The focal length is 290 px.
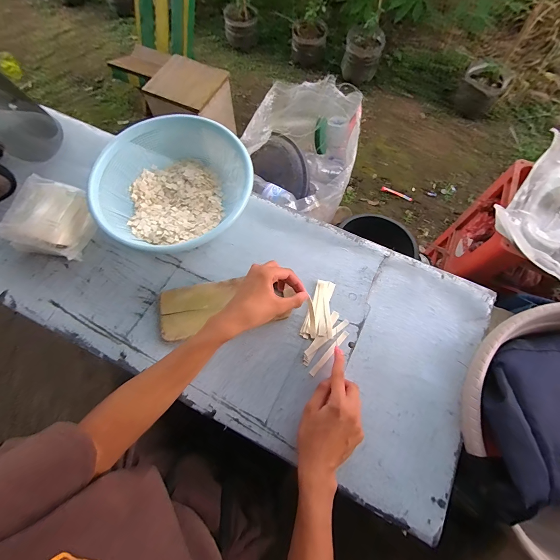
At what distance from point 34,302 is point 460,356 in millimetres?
753

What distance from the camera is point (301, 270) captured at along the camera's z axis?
21.83 inches

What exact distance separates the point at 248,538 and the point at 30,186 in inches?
28.28

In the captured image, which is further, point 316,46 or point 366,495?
point 316,46

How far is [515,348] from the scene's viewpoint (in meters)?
0.488

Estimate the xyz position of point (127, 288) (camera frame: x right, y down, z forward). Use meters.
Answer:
(-0.283, 0.016, 0.543)

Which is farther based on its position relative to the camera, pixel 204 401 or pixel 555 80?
pixel 555 80

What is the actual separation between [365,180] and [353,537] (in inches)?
68.21

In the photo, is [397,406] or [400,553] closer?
[397,406]

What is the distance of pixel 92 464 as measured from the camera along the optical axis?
12.56 inches

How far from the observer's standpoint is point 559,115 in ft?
5.917

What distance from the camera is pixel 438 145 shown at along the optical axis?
1818 mm

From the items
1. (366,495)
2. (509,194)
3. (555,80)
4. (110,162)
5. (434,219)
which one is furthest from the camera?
(555,80)

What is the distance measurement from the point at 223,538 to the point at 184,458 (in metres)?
0.128

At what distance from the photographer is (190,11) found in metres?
1.646

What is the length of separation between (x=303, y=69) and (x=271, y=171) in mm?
1938

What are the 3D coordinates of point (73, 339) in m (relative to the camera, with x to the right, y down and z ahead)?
(-0.353, 0.101, 0.501)

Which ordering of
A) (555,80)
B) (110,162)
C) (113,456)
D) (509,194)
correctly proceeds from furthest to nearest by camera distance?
(555,80), (509,194), (110,162), (113,456)

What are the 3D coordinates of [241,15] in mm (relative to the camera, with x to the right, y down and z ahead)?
(-281, -1952, 2161)

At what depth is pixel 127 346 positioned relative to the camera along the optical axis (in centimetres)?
50.1

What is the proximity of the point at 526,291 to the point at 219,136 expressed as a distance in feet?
2.593

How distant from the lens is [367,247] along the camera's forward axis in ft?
1.861

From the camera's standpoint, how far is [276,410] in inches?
18.26
